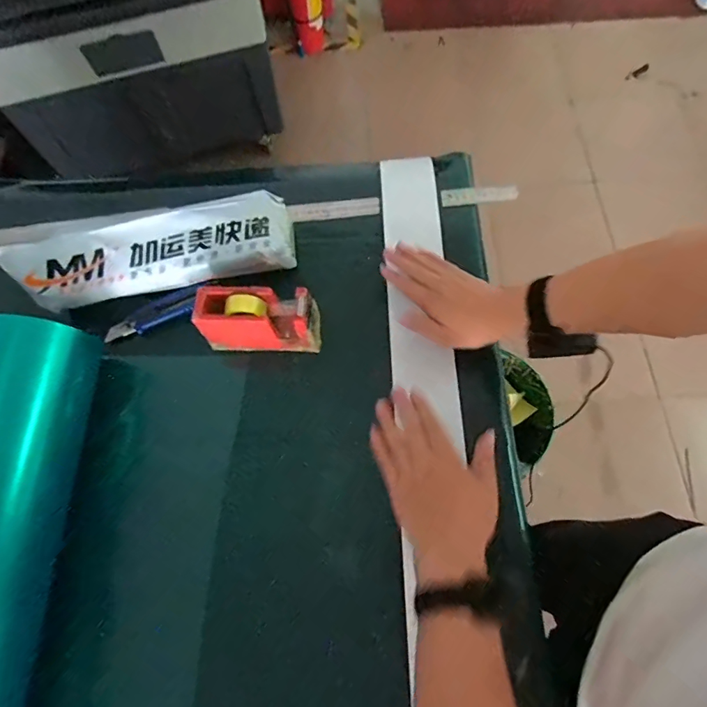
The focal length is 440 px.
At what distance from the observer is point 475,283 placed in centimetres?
51.3

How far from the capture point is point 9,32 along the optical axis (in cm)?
104.9

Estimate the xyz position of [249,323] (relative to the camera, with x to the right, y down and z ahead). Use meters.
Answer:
(-0.117, -0.034, 0.494)

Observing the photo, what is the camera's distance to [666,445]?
47.45 inches

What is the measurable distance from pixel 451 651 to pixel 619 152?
1.660m

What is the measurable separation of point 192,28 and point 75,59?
1.038 feet

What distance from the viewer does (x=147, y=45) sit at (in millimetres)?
1180

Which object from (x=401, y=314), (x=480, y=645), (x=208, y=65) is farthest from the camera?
(x=208, y=65)

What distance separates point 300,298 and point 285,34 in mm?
1768

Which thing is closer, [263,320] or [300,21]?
[263,320]

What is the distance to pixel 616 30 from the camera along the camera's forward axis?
1.738 m

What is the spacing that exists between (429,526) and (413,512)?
0.018 meters

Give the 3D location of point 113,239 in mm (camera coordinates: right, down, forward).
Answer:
(-288, -137, 524)

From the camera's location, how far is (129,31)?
113.7cm

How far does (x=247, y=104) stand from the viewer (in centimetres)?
142.6

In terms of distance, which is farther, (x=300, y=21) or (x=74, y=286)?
(x=300, y=21)

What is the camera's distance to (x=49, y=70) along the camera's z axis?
114.7 cm

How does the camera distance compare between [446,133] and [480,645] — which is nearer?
[480,645]

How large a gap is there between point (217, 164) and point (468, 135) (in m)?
0.927

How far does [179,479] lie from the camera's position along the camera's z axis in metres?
0.583

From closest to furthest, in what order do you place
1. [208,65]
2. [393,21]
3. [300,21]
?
1. [208,65]
2. [300,21]
3. [393,21]

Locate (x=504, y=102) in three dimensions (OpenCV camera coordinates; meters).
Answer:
(0.539, -0.895, 1.561)

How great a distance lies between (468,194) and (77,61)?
1172 millimetres
